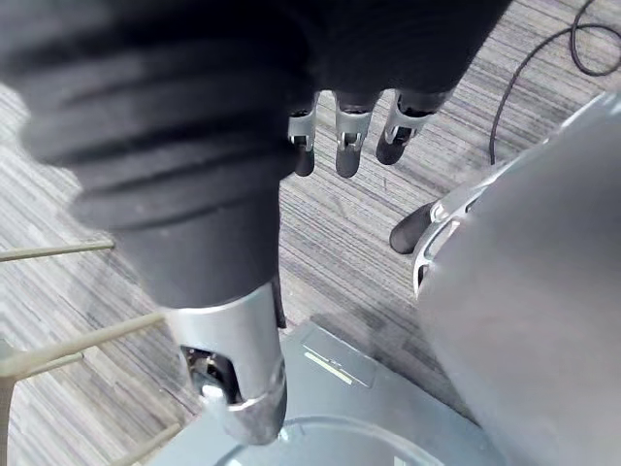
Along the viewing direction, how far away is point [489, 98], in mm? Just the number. 502
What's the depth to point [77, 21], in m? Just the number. 0.033
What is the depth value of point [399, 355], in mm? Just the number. 586
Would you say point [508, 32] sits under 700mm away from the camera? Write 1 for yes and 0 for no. 1
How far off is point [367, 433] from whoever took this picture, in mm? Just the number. 403
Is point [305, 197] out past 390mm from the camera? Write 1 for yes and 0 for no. 1
